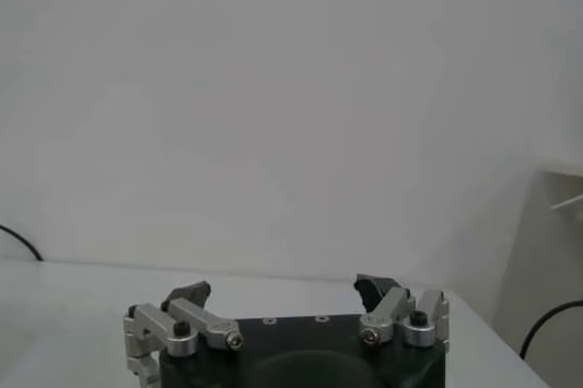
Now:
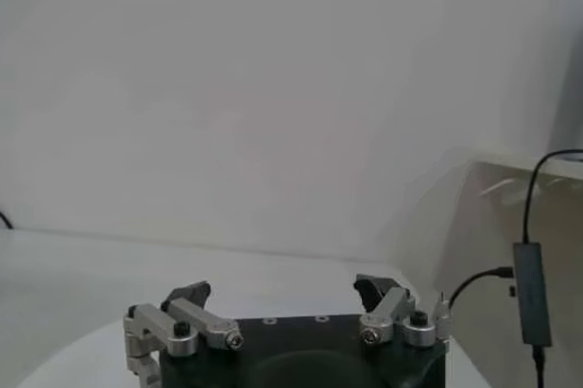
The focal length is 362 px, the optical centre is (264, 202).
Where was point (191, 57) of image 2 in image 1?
[224, 75]
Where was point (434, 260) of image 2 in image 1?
[498, 283]
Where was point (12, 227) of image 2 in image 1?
[42, 259]
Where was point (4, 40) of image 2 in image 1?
[32, 68]
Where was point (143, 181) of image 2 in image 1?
[176, 208]
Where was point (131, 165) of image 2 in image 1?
[163, 191]
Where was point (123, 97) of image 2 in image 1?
[153, 120]
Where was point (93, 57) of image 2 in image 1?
[122, 80]
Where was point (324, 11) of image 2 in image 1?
[366, 18]
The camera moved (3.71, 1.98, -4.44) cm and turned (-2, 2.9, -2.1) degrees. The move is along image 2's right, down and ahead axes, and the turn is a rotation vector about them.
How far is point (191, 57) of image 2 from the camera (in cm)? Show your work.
Match in image 1: (224, 75)
Lens distortion: small
Corrected for the turn = (224, 75) rotated by (2, -2.9, 2.1) degrees = (210, 58)
Shift in x = 210 - 191 = 19 px
Pixels from centre = 210 - 264 = -54 px
Depth = (focal length * move right - pixels from centre * move ahead) / shift = (362 * 3.71 - (-54) * (-4.44)) / 19 = (1343.02 - 239.76) / 19 = 1103.26 / 19 = 58.1 cm
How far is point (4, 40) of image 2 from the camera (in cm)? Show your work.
Match in image 1: (32, 68)
Lens distortion: small
Corrected for the turn = (32, 68) rotated by (2, -2.9, 2.1) degrees = (7, 39)
Shift in x = 7 - 4 = 3 px, too small to triangulate
Estimated depth: about 60.2 cm
